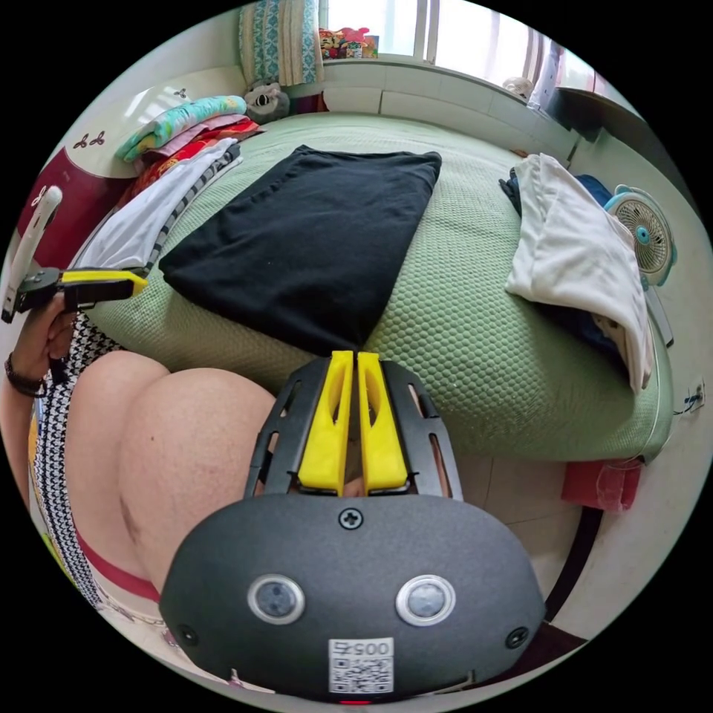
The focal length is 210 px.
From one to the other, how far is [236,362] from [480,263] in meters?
0.337

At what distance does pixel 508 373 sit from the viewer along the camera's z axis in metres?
0.190

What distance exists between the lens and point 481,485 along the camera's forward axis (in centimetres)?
64.2

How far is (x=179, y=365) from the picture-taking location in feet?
0.813

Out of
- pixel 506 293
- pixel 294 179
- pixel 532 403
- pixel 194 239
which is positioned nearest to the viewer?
pixel 532 403

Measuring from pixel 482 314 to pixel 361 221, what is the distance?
8.00 inches

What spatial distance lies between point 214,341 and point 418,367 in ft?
0.799

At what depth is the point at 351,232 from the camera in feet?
0.800

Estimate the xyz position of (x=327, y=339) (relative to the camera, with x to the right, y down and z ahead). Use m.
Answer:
(-0.031, -0.022, 0.201)

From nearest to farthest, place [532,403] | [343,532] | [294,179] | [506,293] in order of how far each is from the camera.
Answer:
[343,532], [532,403], [506,293], [294,179]

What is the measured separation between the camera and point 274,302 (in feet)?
0.683

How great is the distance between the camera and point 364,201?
10.89 inches

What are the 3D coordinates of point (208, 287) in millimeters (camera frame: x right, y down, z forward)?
(-197, -95, 219)

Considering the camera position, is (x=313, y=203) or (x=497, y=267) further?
(x=313, y=203)

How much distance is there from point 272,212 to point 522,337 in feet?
1.282

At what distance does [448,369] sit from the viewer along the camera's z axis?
0.653 feet

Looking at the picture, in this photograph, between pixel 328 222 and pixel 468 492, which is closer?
pixel 328 222

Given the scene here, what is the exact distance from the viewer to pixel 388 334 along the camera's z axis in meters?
0.209

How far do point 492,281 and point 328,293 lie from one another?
0.203m

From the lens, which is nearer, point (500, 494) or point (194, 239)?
point (194, 239)

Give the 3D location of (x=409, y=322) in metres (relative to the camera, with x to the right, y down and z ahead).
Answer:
(0.051, -0.040, 0.210)

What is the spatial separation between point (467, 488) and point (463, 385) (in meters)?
0.702

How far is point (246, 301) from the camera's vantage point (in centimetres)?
20.9
